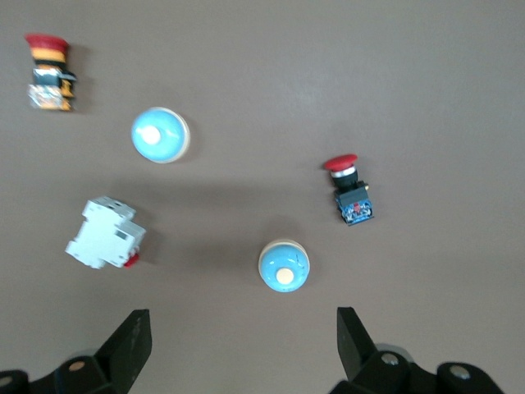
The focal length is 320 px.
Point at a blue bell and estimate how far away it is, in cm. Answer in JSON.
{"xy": [285, 266], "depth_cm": 37.2}
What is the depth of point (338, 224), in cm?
40.0
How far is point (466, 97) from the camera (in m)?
0.367
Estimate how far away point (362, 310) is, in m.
0.422
